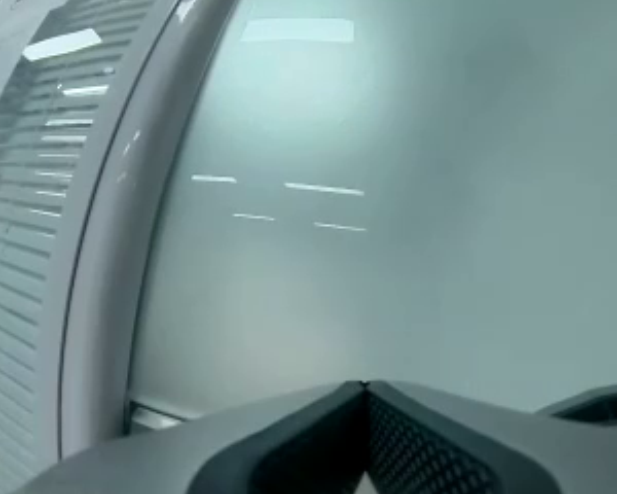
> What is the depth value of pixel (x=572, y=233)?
about 0.382 m
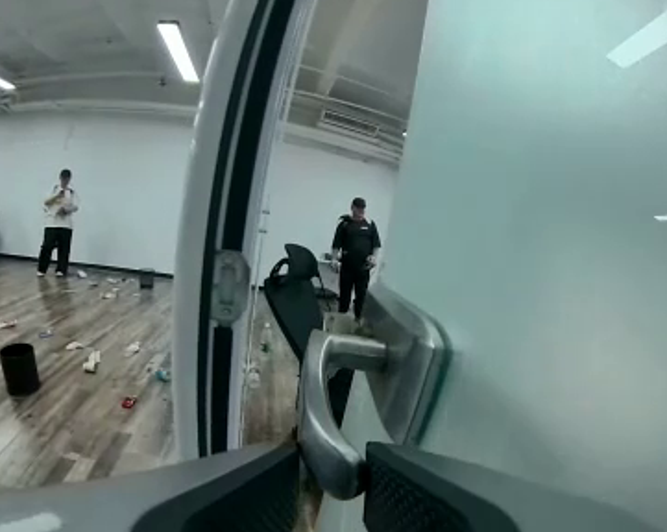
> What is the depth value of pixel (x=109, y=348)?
about 1.606 m
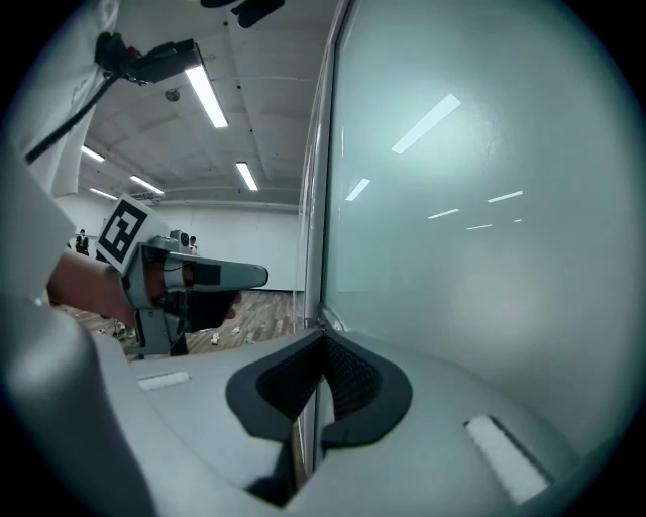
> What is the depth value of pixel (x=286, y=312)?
about 2.636 m
